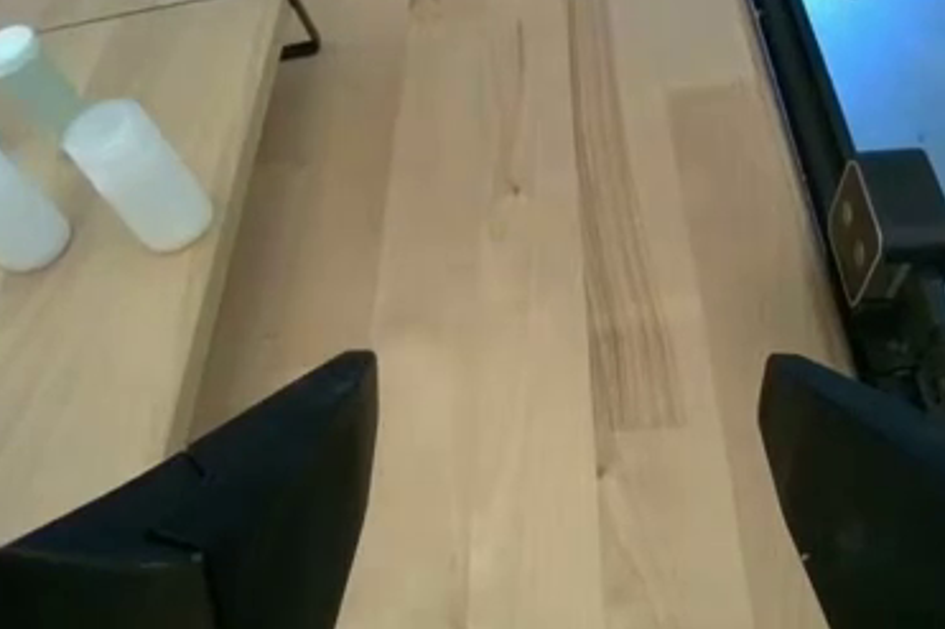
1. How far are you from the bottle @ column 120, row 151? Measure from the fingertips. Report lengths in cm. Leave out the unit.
26.5
